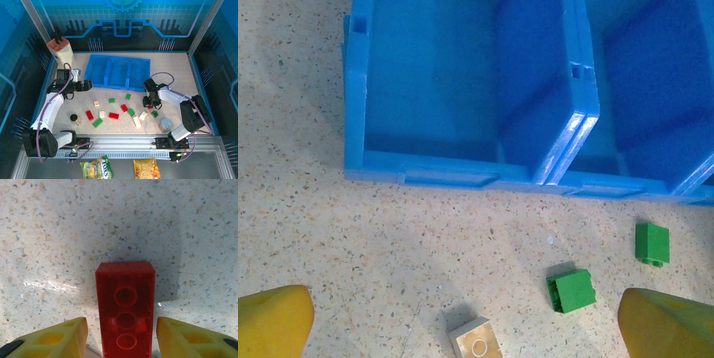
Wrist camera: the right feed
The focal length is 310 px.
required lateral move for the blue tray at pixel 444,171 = left
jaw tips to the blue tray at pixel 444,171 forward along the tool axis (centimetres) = 14.0
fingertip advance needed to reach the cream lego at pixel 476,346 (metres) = 0.090
